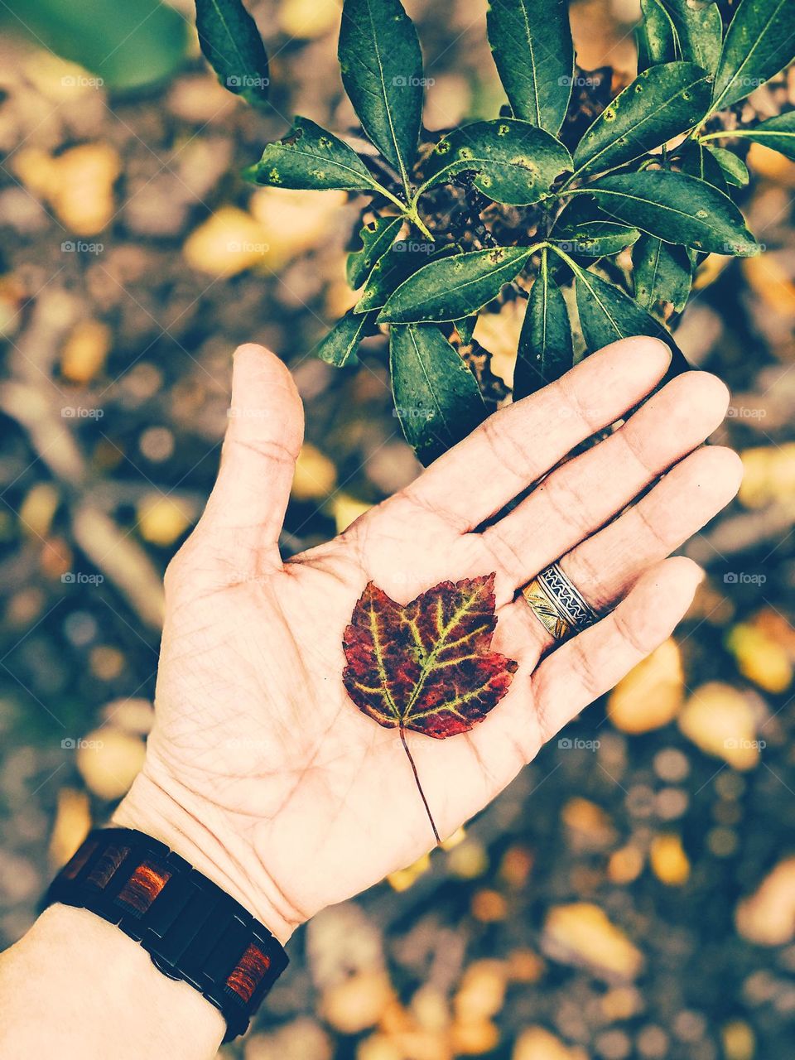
Seen from the camera, the red maple leaf located at (427, 658) lies at a depth of 9.4 inches.
The distance separating the black watch strap located at (175, 919) and the silver ring located at (557, 603) is roughly 5.1 inches.
The estimated width of the red maple leaf located at (427, 658) is 1.7 inches.
The black watch strap has a width of 1.0 inches.
